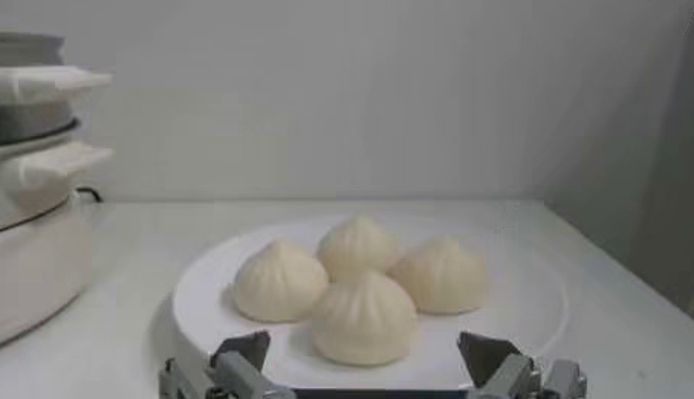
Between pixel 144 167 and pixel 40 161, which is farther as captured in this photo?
pixel 144 167

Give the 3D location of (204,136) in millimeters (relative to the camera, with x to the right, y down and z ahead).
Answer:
(-199, -86, 697)

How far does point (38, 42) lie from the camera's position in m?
0.361

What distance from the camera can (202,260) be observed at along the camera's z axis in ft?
1.470

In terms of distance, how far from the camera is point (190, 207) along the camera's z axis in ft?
2.302

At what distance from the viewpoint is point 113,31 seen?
65.5 centimetres

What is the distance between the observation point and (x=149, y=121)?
27.12 inches

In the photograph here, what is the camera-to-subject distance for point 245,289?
0.392 m

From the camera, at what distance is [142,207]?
0.701 metres

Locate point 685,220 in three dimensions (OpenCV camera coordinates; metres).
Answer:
(0.520, 0.033, 0.767)

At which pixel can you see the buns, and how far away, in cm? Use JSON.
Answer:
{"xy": [363, 291], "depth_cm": 33.6}

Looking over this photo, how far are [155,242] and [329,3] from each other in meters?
0.368

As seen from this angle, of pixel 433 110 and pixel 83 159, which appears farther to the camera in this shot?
pixel 433 110

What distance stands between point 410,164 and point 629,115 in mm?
316

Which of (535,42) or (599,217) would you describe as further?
(599,217)

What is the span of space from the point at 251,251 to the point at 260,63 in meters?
0.297

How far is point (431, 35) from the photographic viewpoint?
670 mm

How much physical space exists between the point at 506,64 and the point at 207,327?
0.531m
